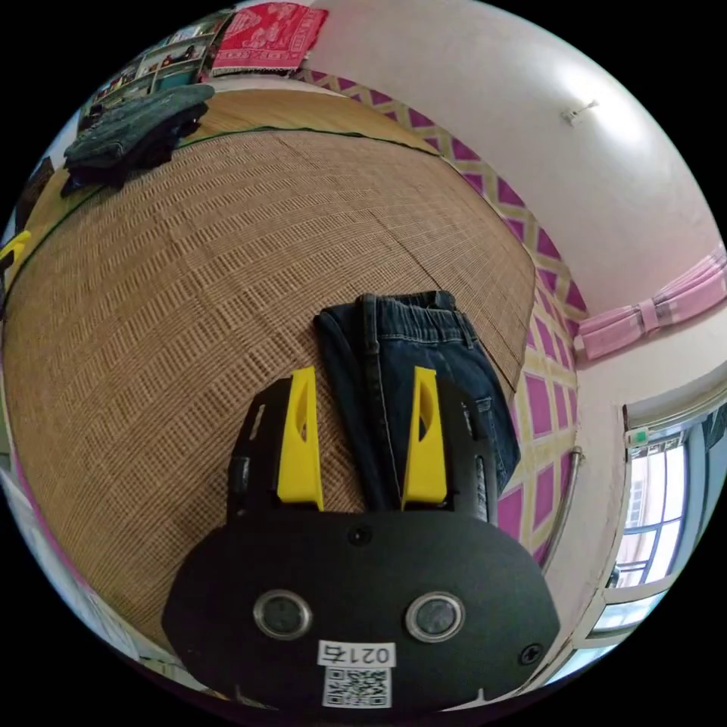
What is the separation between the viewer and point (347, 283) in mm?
208

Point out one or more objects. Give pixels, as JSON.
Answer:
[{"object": "woven mat", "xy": [190, 264]}, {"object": "dark blue jeans", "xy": [412, 355]}]
